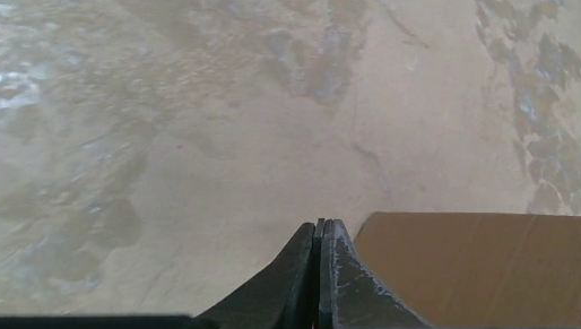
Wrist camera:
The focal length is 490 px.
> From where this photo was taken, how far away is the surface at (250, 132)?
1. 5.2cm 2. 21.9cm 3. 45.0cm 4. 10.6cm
2
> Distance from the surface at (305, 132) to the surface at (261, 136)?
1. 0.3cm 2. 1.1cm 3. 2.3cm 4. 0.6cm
3
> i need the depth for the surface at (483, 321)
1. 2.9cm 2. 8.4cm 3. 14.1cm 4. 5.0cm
3
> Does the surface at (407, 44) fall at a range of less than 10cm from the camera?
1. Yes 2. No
2
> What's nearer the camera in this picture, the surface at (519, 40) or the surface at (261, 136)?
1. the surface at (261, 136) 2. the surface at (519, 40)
1
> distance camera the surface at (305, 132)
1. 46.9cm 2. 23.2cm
2
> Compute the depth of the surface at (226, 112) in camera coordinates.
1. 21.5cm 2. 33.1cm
1
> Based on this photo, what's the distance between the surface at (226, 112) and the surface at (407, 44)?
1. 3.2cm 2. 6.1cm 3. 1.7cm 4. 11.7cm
4
